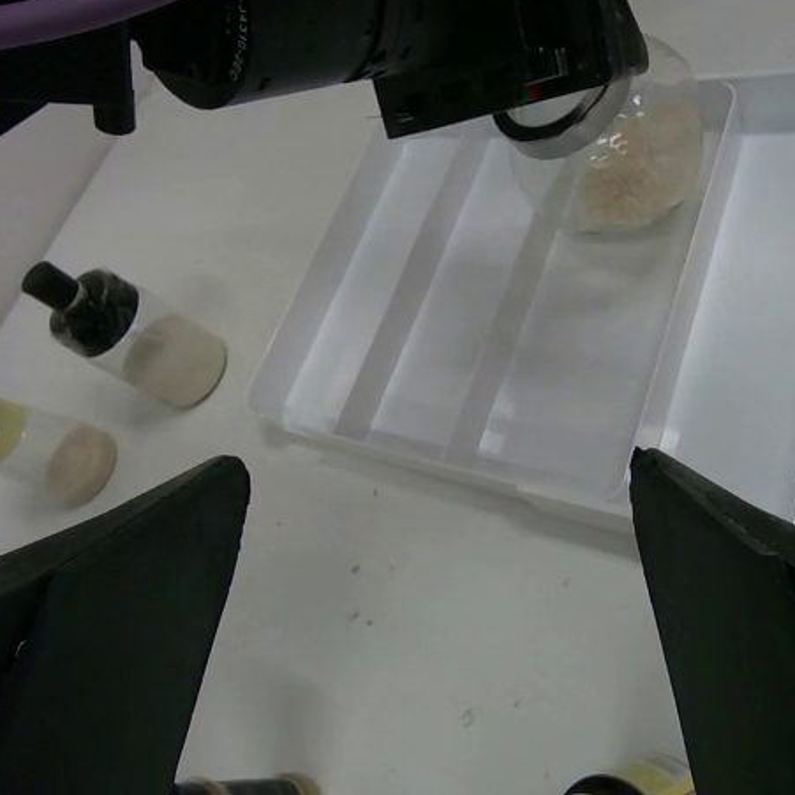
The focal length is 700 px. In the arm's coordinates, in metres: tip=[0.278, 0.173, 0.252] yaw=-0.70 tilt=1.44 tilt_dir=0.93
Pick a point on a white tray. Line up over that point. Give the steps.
White tray: pixel (471, 344)
Where the gripper would land: (656, 649)
Error right in the image ≈ -0.087 m
Error up in the image ≈ 0.190 m
Image right, in the arm's axes = (cos(yaw), sin(yaw)) = (cos(-0.70), sin(-0.70)) = (0.765, -0.644)
Image up, in the arm's axes = (-sin(yaw), cos(yaw)) = (0.644, 0.765)
Move = error right × image right + error up × image up = -0.087 × (0.765, -0.644) + 0.190 × (0.644, 0.765) = (0.056, 0.201) m
New position = tip + move = (0.278, 0.173) + (0.056, 0.201) = (0.334, 0.374) m
Distance to move = √(0.056² + 0.201²) = 0.209 m
Already lined up (within 0.02 m)? 0.209 ≥ 0.02, so no
